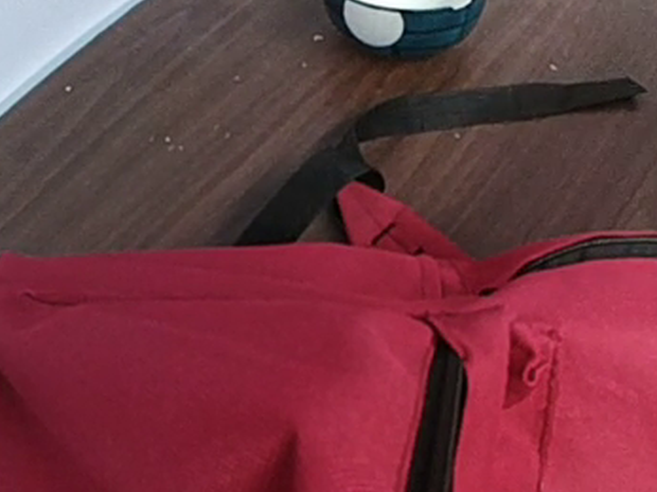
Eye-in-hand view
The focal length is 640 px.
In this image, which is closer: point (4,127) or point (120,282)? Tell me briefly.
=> I'd say point (120,282).
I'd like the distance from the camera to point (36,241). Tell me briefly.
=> 37.2cm from the camera.
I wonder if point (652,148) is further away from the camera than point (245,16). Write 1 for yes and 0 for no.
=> 0
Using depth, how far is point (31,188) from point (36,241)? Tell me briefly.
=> Just about 4.6cm.
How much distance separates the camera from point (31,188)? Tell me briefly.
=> Around 39.6cm.
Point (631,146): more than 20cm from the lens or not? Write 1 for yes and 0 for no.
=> 1
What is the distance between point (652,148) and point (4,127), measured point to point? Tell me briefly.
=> I'd say 45.9cm.
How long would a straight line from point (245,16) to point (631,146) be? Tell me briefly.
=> Roughly 30.0cm.
